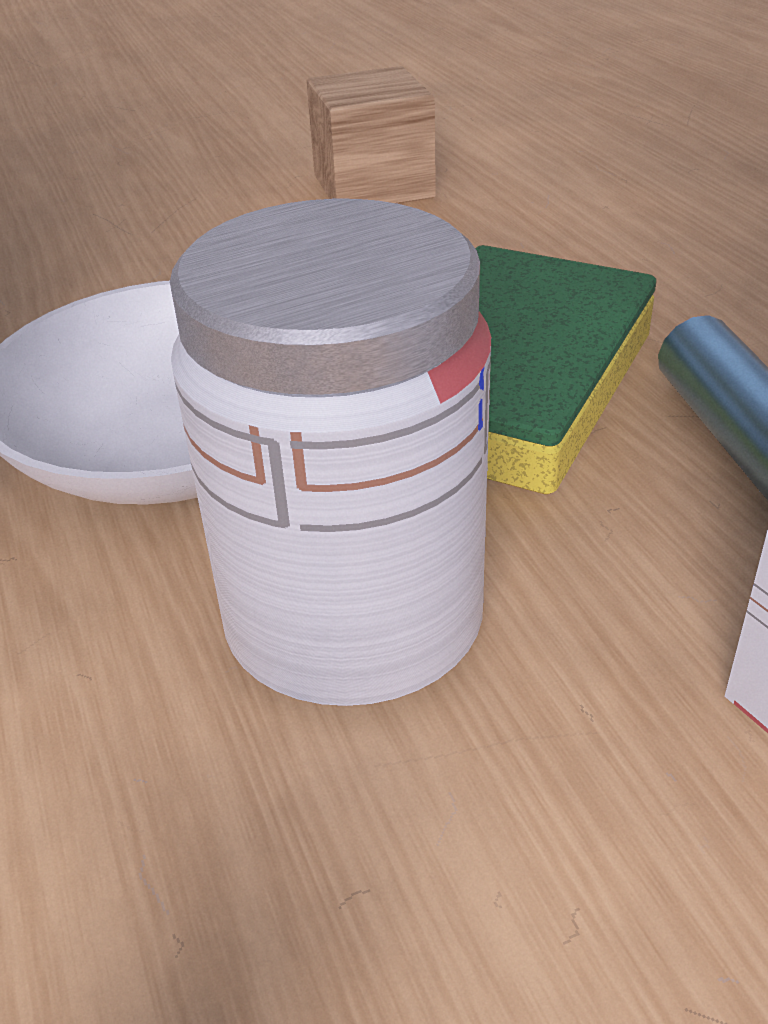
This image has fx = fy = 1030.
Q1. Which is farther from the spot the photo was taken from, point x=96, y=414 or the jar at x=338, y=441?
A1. Point x=96, y=414

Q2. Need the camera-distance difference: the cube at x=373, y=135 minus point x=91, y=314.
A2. 10.6 cm

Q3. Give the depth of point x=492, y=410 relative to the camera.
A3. 31.6 cm

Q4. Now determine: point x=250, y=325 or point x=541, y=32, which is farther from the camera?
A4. Point x=541, y=32

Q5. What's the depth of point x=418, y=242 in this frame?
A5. 22.0 cm

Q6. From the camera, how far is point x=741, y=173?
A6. 51.4 cm

